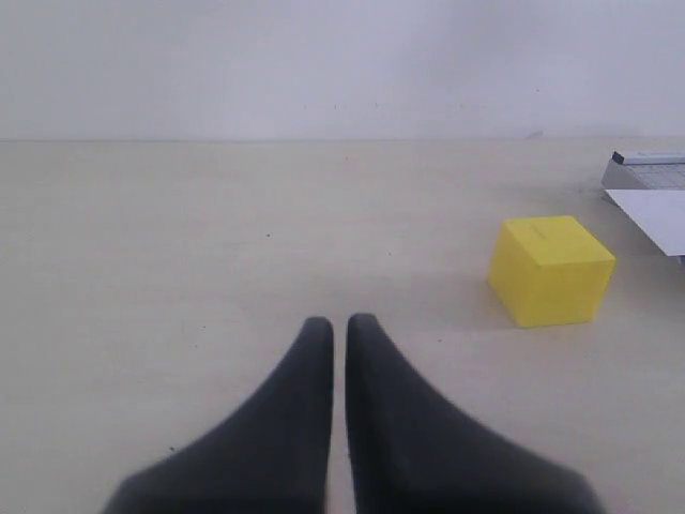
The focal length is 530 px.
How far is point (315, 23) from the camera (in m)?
0.594
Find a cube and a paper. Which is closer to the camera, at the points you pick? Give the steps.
Cube: pixel (550, 270), depth ≈ 36.5 cm
Paper: pixel (657, 209), depth ≈ 48.7 cm
Compare the depths: 36.5 < 48.7
Answer: cube
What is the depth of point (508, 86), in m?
0.665
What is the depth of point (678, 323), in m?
0.407
